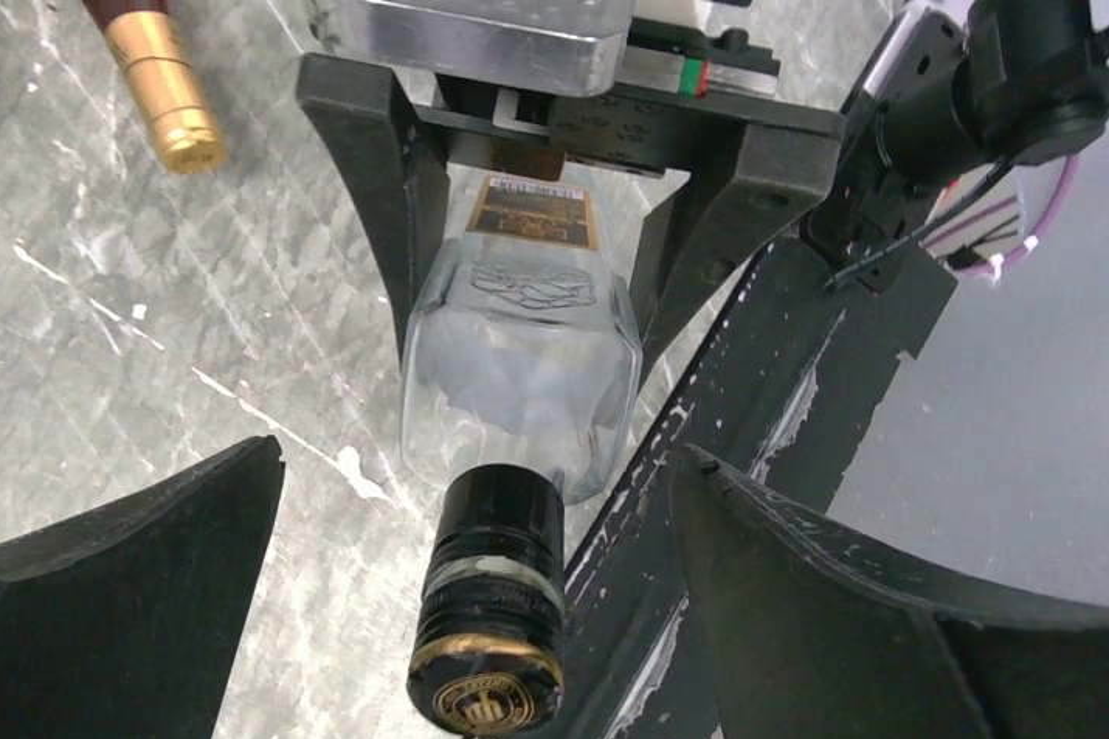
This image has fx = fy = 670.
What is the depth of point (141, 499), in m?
0.10
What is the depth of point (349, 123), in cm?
14.4
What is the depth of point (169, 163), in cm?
28.7
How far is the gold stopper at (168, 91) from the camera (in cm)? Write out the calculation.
Actual span ~ 2.7 cm
Edges: (136, 105), (196, 79)
Apparent span = sqrt((196 - 136)**2 + (105 - 79)**2) = 65 px
Distance = focal length * actual span / apparent span = 670 * 2.7 / 65 = 27.8 cm
